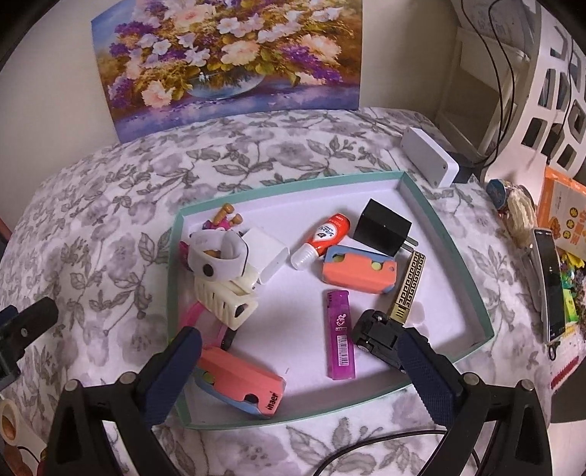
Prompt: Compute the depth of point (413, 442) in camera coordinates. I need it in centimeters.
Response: 12.8

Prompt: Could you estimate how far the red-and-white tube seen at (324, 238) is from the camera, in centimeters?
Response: 23.1

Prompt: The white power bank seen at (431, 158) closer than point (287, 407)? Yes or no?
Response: no

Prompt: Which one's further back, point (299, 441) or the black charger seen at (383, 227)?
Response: black charger seen at (383, 227)

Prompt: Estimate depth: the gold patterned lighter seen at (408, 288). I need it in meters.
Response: 0.195

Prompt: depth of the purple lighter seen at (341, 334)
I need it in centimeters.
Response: 18.4

